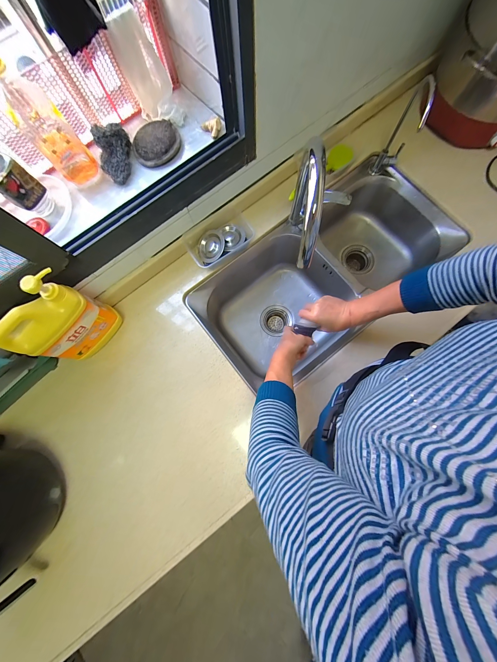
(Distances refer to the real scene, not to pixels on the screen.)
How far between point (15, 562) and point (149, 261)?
67.6cm

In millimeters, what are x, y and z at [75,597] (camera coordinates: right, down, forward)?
(-383, 590, 534)

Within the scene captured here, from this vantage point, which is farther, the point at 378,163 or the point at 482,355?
the point at 378,163

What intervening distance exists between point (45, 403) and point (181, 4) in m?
0.910

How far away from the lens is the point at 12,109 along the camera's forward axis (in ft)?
1.383

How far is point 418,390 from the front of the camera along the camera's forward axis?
22.3 cm

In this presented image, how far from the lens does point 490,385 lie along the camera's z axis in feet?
0.606

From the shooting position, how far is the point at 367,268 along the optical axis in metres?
0.832

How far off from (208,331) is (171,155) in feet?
1.360

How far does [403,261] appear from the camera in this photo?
0.782 m

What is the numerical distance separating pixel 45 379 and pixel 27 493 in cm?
25.8

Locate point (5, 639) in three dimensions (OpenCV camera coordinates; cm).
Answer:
(-52.2, 66.1, 51.6)

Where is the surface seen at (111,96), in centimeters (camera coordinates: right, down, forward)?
(-31.3, -53.6, 54.9)

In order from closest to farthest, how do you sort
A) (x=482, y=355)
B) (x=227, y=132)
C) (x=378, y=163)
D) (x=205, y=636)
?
1. (x=482, y=355)
2. (x=227, y=132)
3. (x=378, y=163)
4. (x=205, y=636)

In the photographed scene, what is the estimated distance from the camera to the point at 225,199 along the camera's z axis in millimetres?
626

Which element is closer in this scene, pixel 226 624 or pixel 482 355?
pixel 482 355

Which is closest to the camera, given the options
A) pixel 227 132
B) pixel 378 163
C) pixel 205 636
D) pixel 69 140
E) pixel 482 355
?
pixel 482 355

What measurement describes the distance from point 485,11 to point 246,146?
0.573m

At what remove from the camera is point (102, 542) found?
0.564 m

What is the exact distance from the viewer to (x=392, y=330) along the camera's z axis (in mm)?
617

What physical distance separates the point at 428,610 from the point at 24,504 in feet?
2.333

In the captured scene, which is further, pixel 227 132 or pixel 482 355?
pixel 227 132

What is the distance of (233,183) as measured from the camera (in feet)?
1.960
